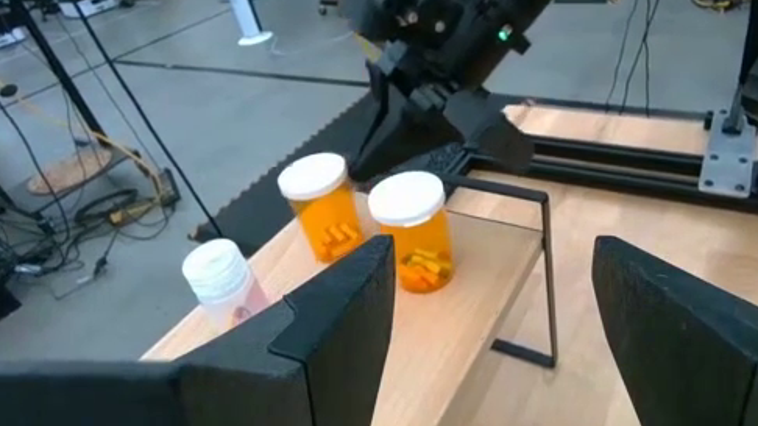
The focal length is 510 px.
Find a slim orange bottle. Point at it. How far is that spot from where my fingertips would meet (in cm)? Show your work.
Where the fingertips would meet: pixel (493, 266), depth ≈ 11.0 cm
Slim orange bottle: pixel (406, 198), depth ≈ 29.1 cm
Ahead = object depth − fingertip depth = 29.1 − 11.0 = 18.1 cm
Right of the fingertips ≈ -3.4 cm
Down from the fingertips ≈ -0.7 cm
Straight-line distance = √(ahead² + right² + down²) = √(18.1² + (-3.4)² + (-0.7)²) = 18.4 cm
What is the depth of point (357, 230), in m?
0.356
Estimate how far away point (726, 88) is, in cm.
235.7
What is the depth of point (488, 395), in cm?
41.0
